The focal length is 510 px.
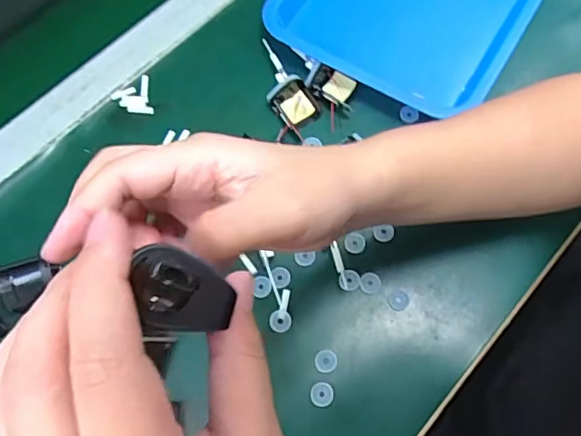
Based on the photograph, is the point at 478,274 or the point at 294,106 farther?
the point at 294,106

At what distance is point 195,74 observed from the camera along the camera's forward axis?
49.6 centimetres

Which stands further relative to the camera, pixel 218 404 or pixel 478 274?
pixel 478 274

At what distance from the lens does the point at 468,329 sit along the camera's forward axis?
407mm

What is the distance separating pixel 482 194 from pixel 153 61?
1.109ft

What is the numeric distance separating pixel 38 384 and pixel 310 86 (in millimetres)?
378

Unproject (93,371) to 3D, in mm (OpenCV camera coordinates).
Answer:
(-51, 40, 135)

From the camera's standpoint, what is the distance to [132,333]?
5.60 inches

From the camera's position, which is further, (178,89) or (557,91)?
(178,89)

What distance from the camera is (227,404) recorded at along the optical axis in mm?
173

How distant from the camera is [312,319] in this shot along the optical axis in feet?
1.339

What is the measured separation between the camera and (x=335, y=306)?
0.410 meters

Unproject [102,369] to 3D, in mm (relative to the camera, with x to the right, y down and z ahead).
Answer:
(-49, 39, 134)

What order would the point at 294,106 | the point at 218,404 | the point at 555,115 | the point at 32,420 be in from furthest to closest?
the point at 294,106
the point at 555,115
the point at 218,404
the point at 32,420

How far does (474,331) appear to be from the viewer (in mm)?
407

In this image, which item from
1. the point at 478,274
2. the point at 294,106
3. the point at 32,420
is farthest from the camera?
the point at 294,106

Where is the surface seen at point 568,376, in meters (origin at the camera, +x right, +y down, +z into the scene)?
(0.171, 0.097, 0.303)

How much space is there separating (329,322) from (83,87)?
317mm

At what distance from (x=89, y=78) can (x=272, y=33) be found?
7.04 inches

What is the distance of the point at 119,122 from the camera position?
1.571 ft

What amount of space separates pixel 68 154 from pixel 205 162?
0.916ft

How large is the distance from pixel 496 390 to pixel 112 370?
302 millimetres

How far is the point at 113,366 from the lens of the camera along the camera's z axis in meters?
0.135
